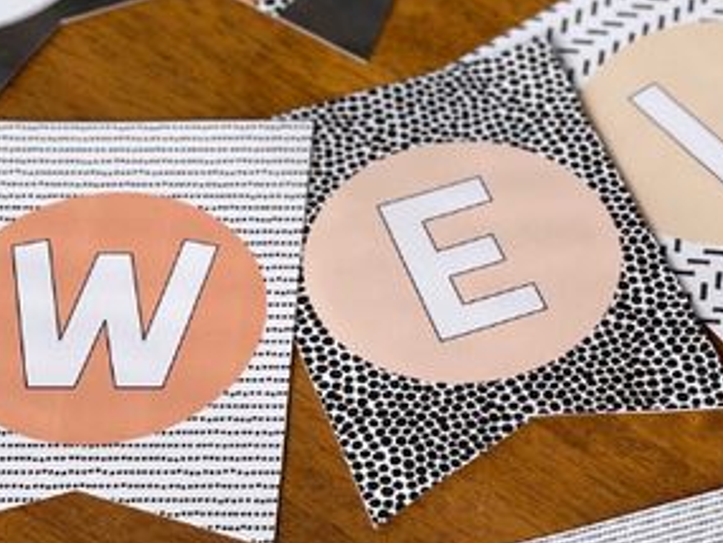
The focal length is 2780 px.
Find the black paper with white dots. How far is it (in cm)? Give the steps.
Location: (577, 381)
Opposite edges: (470, 62), (516, 427)
Size in the image = √((516 − 470)² + (427 − 62)²) = 368 px
Actual size ≈ 13.2 cm
Distance = focal length × actual size ÷ size in the image = 2780 × 13.2 ÷ 368 = 99.7 cm
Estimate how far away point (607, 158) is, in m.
1.046
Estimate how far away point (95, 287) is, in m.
1.005
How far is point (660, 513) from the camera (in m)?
0.961
